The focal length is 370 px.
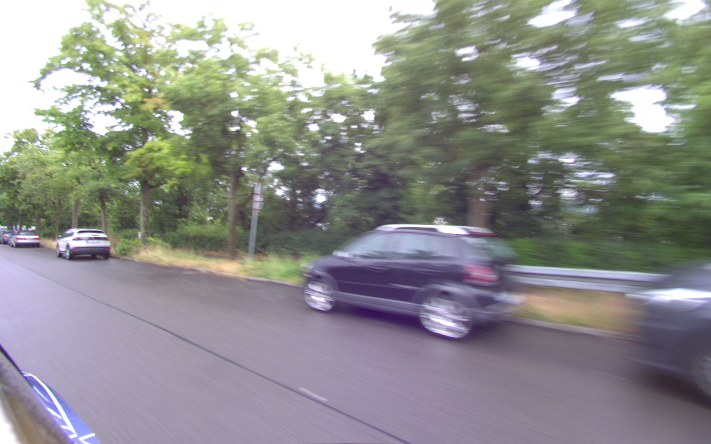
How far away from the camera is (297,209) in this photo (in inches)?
754

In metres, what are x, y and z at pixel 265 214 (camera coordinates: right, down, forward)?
(-4.68, -0.34, 20.38)

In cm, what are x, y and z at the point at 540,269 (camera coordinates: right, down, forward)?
(317, 79, 616)

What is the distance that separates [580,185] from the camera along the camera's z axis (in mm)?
11713

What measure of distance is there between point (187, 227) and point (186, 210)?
119 centimetres

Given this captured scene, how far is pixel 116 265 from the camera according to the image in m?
16.1

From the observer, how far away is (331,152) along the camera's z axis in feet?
47.1

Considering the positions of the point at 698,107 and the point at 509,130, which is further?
the point at 698,107

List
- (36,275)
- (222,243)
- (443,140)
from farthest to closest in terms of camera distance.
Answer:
(222,243), (36,275), (443,140)

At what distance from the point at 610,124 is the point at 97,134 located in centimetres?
2037

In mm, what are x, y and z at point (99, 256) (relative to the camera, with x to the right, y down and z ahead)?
(-12795, 1801, 18838)

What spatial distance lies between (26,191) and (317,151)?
117 feet

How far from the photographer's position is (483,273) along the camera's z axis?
4719 millimetres

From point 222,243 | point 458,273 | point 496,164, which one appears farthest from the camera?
point 222,243

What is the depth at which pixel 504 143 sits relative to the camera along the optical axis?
675 centimetres

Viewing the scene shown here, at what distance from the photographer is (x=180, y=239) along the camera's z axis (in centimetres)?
2401

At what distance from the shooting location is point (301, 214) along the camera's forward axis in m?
19.4

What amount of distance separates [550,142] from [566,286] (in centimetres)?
352

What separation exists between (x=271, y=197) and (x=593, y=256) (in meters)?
12.4

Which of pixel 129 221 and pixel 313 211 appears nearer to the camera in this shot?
pixel 313 211

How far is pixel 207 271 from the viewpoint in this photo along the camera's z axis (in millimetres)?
12528

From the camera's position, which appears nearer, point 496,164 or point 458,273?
point 458,273

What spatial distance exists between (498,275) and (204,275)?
1017 centimetres
